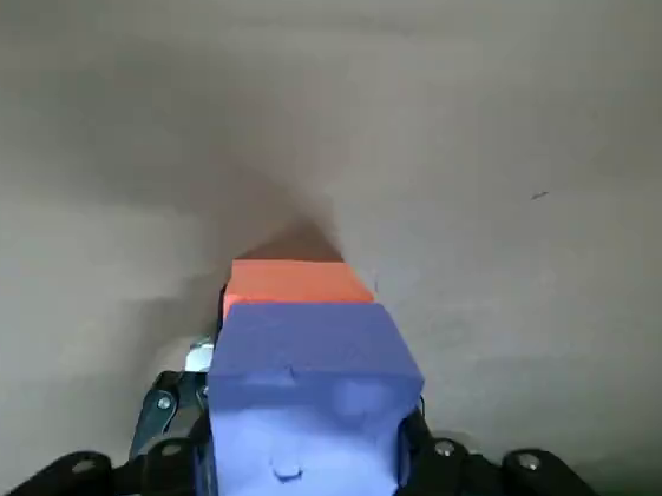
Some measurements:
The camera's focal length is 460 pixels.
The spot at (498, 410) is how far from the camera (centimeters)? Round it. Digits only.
28
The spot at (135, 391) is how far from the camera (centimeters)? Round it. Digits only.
25
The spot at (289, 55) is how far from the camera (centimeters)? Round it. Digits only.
22
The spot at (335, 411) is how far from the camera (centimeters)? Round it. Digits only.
12
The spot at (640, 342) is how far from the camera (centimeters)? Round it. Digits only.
28
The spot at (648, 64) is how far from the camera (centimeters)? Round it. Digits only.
24
